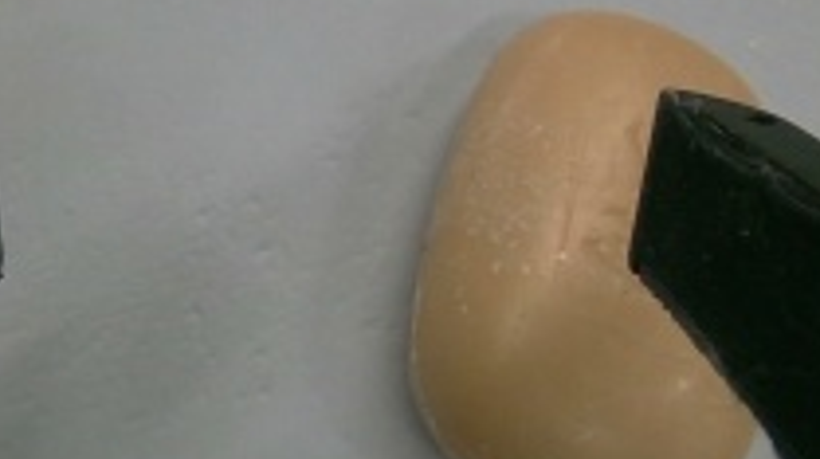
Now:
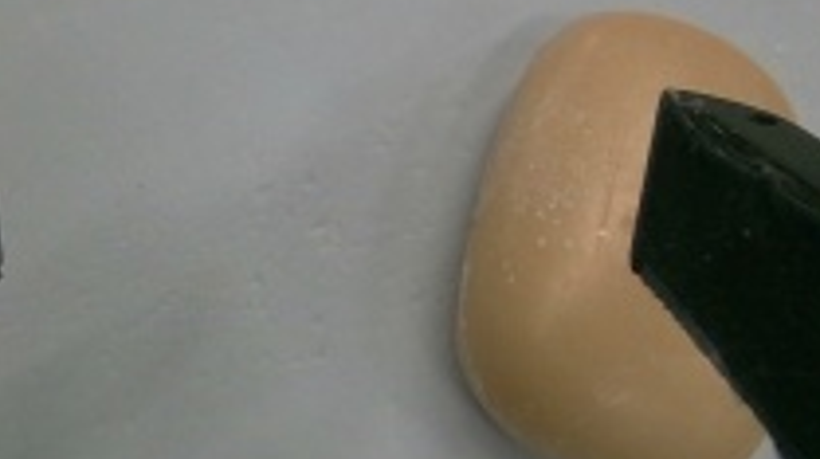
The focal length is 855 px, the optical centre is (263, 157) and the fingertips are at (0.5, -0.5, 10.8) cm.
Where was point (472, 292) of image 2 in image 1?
[424, 321]
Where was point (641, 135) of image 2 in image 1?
[615, 142]
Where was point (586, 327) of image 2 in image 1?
[545, 360]
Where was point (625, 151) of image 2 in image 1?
[587, 164]
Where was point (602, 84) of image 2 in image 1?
[562, 90]
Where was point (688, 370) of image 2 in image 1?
[657, 403]
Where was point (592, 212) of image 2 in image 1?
[550, 233]
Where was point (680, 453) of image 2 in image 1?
out of view
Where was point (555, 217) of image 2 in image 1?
[510, 240]
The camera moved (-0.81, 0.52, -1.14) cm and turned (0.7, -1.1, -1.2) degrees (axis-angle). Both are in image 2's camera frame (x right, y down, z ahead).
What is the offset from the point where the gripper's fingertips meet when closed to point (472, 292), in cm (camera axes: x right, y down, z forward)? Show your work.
In image 1: (424, 321)
Lens distortion: small
With the camera's turn undone = (424, 321) rotated by (-0.7, 1.1, 1.2) degrees = (438, 336)
Disparity in y = 336 − 292 = 44 px
Pixels from centre = 336 − 157 = 179 px
Depth = (focal length × move down − pixels from centre × move ahead) ÷ disparity = (855 × 0.52 − 179 × (-1.14)) ÷ 44 = (444.6 − (-204.06)) ÷ 44 = 648.66 ÷ 44 = 14.7 cm
Right of the camera = (x − centre x) × depth ÷ focal length = (472 − 263) × 14.7 ÷ 855 = 3.6 cm
Down from the camera = (y − centre y) × depth ÷ focal length = (292 − 157) × 14.7 ÷ 855 = 2.3 cm
Offset = (right, down, depth) − fingertips = (3.6, 2.3, 14.7) − (0.5, -0.5, 10.8) = (3.1, 2.8, 3.9) cm
Between the fingers? no
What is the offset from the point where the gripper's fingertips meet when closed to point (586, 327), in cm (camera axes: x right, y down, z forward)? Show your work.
In image 1: (545, 360)
Lens distortion: small
With the camera's turn undone = (545, 360) rotated by (-0.7, 1.1, 1.2) degrees = (560, 379)
Disparity in y = 379 − 327 = 52 px
Pixels from centre = 379 − 157 = 222 px
Depth = (focal length × move down − pixels from centre × move ahead) ÷ disparity = (855 × 0.52 − 222 × (-1.14)) ÷ 52 = (444.6 − (-253.08)) ÷ 52 = 697.68 ÷ 52 = 13.4 cm
Right of the camera = (x − centre x) × depth ÷ focal length = (586 − 263) × 13.4 ÷ 855 = 5.1 cm
Down from the camera = (y − centre y) × depth ÷ focal length = (327 − 157) × 13.4 ÷ 855 = 2.7 cm
Offset = (right, down, depth) − fingertips = (5.1, 2.7, 13.4) − (0.5, -0.5, 10.8) = (4.6, 3.2, 2.6) cm
Between the fingers? no
